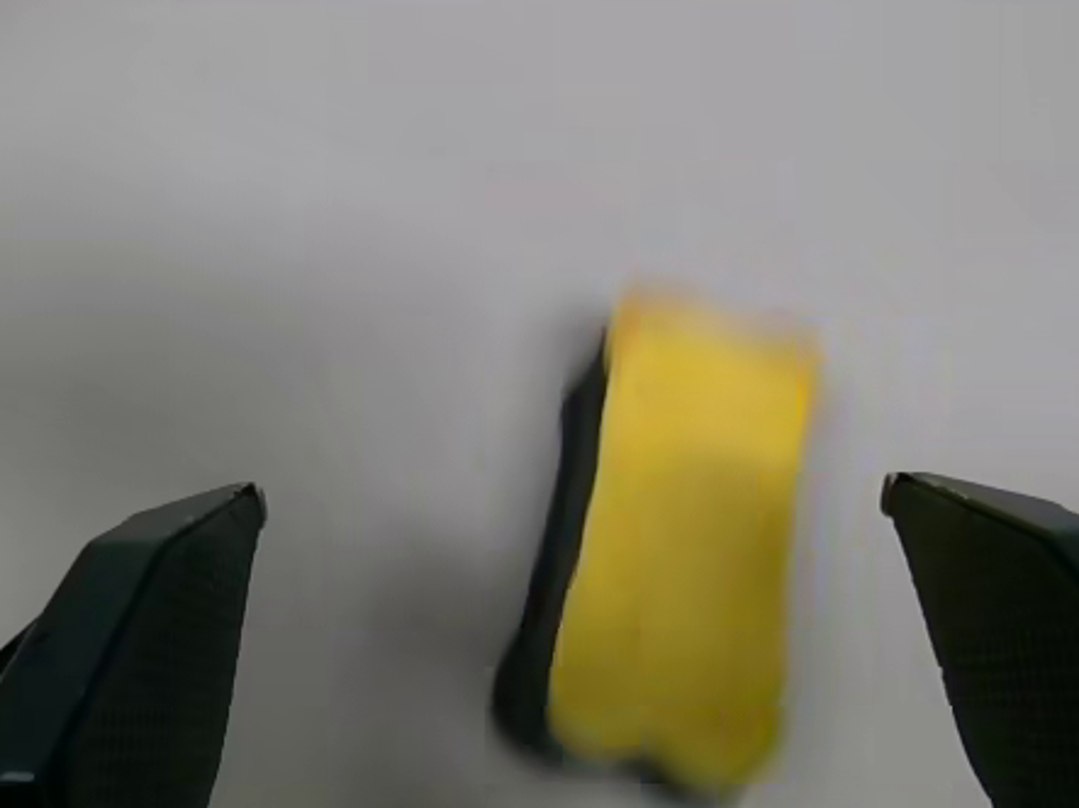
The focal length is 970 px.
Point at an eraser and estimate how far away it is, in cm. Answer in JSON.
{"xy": [683, 570], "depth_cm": 14.6}
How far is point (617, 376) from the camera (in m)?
0.161
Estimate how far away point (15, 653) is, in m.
0.067
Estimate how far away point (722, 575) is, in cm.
14.7
